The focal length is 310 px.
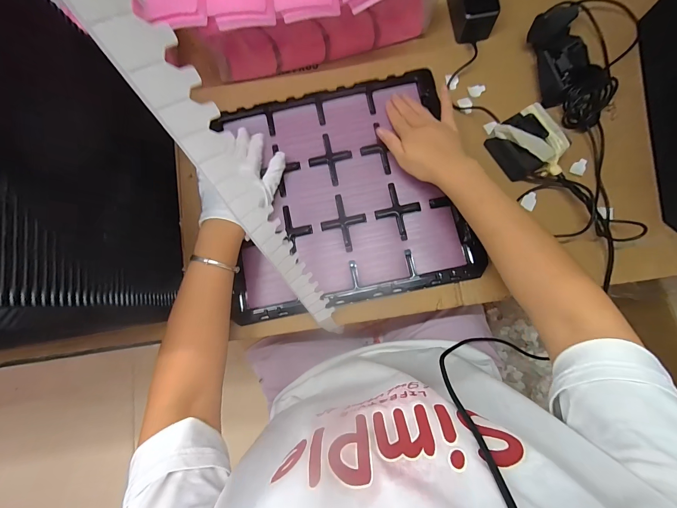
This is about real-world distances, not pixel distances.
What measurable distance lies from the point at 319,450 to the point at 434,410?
0.110 metres

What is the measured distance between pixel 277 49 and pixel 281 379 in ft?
1.835

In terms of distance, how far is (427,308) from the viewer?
435 mm

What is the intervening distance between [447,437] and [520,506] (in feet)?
0.205

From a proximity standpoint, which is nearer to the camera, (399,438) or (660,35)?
(399,438)

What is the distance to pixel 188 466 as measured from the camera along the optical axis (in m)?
0.267

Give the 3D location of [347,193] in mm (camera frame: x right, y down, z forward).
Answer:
(14, -93, 463)

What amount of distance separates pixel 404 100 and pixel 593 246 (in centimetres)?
34.3

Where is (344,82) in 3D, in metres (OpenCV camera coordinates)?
(0.010, -0.273, 0.484)

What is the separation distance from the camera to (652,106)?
44.6 centimetres

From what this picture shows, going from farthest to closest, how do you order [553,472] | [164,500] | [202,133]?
[164,500], [553,472], [202,133]

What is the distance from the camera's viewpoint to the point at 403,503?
0.720 ft

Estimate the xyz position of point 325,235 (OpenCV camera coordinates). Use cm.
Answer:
(-1.9, -2.8, 45.4)

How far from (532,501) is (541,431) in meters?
0.082

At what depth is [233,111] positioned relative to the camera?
1.580ft

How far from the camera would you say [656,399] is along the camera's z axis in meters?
0.221

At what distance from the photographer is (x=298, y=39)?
1.540ft

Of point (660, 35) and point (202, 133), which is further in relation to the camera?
point (660, 35)

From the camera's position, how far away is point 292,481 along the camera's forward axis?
0.797ft

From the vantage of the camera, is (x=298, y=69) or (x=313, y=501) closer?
(x=313, y=501)

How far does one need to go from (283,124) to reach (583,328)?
18.46 inches

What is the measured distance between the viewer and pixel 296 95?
0.486 meters

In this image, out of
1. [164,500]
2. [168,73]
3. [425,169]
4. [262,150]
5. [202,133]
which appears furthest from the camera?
[262,150]
